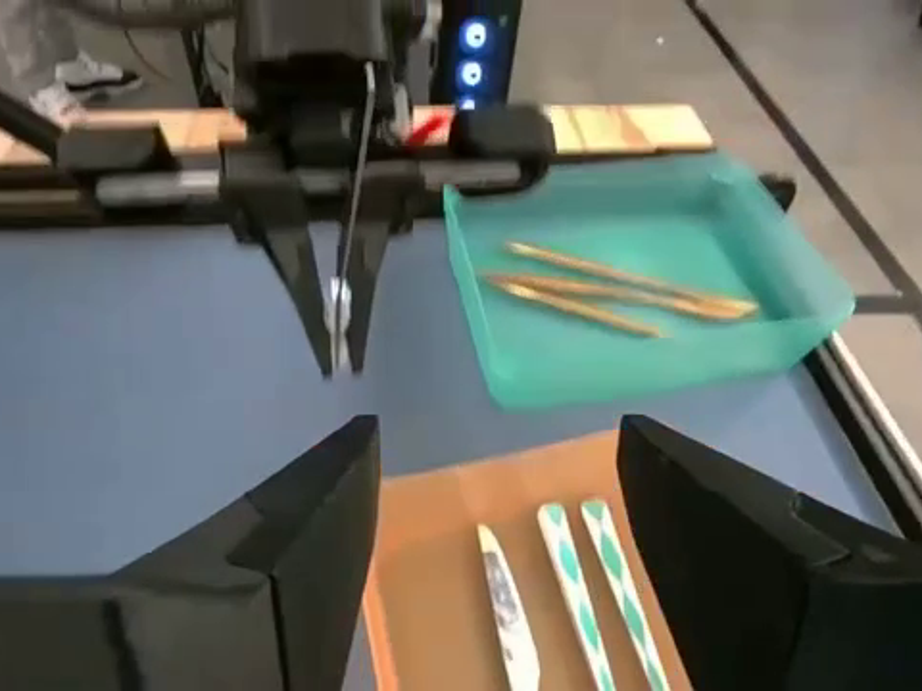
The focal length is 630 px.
Query: How far away along the pointing direction is the teal bin at pixel (767, 327) from the gripper fingertips?
a) 289 mm
b) 570 mm
Result: a
Query: Operator check: the teal bin at pixel (767, 327) left or right of TCP?
a) left
b) right
Result: b
